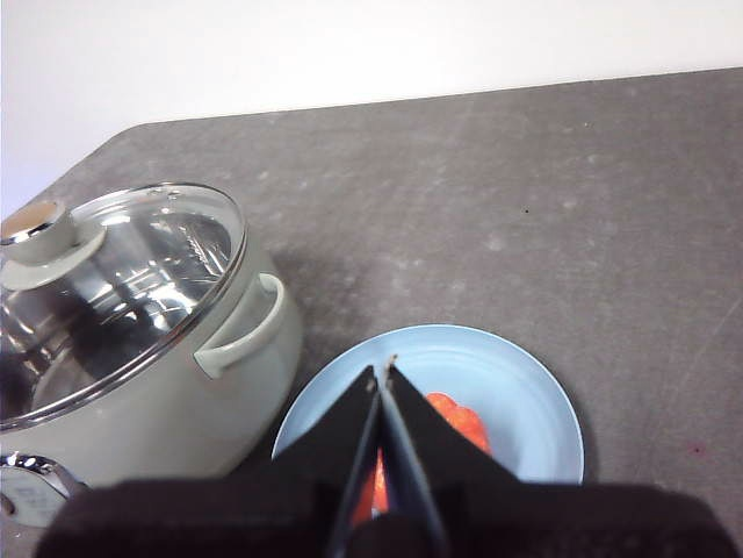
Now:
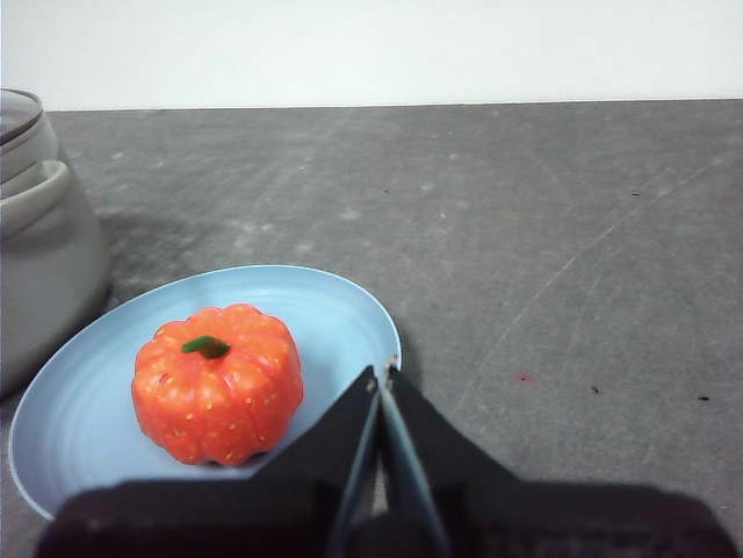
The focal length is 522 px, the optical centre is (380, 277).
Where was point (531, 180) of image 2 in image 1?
[683, 191]
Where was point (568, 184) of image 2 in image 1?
[726, 195]
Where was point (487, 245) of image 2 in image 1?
[643, 283]
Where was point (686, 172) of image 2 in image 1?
out of view
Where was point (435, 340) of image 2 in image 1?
[604, 402]
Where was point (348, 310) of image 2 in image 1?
[518, 373]
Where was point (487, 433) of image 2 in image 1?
hidden
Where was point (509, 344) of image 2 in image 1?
[679, 409]
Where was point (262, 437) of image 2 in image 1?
hidden
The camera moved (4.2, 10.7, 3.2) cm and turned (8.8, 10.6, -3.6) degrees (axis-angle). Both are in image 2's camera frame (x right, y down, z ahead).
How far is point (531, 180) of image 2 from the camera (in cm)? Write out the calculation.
Match in image 1: (683, 191)
Lens distortion: small
Without the rotation = (683, 191) rotated by (-8.8, -10.6, 3.6) degrees = (565, 290)
Parallax in y = 290 - 180 = 110 px
Pixels from centre = 290 - 277 = 13 px
Depth = (focal length × move down - pixels from centre × move ahead) / parallax = (522 × 10.7 - 13 × 3.2) / 110 = (5585.4 - 41.6) / 110 = 5543.8 / 110 = 50.4 cm
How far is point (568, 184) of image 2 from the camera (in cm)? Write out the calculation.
Match in image 1: (726, 195)
Lens distortion: small
Without the rotation = (726, 195) rotated by (-8.8, -10.6, 3.6) degrees = (600, 297)
Parallax in y = 297 - 184 = 113 px
Pixels from centre = 297 - 277 = 20 px
Depth = (focal length × move down - pixels from centre × move ahead) / parallax = (522 × 10.7 - 20 × 3.2) / 113 = (5585.4 - 64) / 113 = 5521.4 / 113 = 48.9 cm
